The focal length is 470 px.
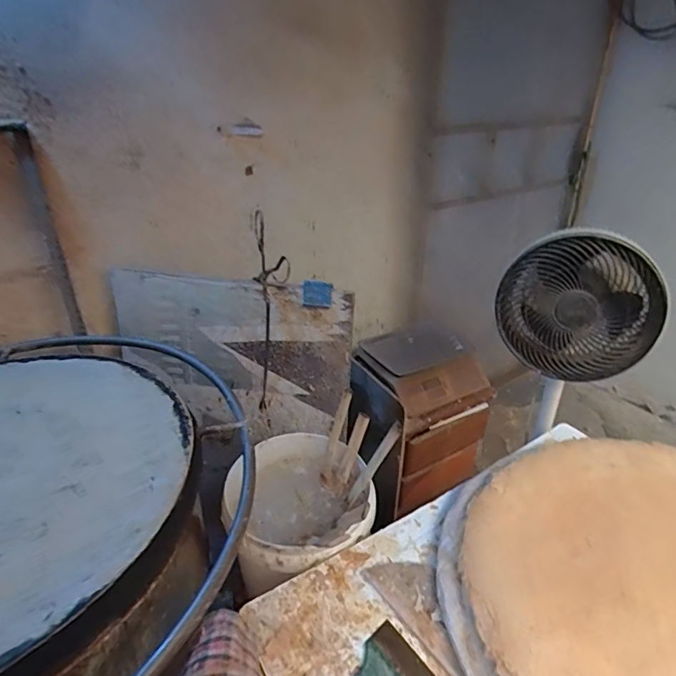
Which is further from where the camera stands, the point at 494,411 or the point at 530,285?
the point at 494,411

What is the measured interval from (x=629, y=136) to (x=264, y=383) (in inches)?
68.38

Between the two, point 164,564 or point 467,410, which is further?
point 467,410

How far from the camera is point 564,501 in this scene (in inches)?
30.44

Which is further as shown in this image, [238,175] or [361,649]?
[238,175]

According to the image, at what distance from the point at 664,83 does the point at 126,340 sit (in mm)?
2006

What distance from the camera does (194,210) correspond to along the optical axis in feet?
4.146

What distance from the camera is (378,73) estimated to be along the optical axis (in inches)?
55.85

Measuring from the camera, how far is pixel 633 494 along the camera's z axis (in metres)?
0.776

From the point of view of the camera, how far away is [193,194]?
123.9 centimetres

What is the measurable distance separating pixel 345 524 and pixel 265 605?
0.185 meters

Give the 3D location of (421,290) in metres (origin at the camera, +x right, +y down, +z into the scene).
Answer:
(0.318, -0.181, 1.784)

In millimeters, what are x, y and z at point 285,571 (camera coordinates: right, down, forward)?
(-87, 388, 779)

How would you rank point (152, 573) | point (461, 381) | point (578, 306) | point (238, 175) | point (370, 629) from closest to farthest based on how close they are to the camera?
1. point (152, 573)
2. point (370, 629)
3. point (578, 306)
4. point (238, 175)
5. point (461, 381)

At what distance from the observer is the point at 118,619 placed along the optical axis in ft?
1.900

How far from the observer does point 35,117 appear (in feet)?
3.317

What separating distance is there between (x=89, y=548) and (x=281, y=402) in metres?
0.618

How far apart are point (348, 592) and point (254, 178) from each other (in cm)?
104.1

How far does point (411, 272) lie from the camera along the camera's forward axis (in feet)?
5.721

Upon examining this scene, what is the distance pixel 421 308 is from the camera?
1816 millimetres

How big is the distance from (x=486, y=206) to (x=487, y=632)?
4.810ft

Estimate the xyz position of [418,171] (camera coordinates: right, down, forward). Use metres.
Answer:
(0.267, -0.555, 1.556)

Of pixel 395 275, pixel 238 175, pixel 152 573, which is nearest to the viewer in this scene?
pixel 152 573
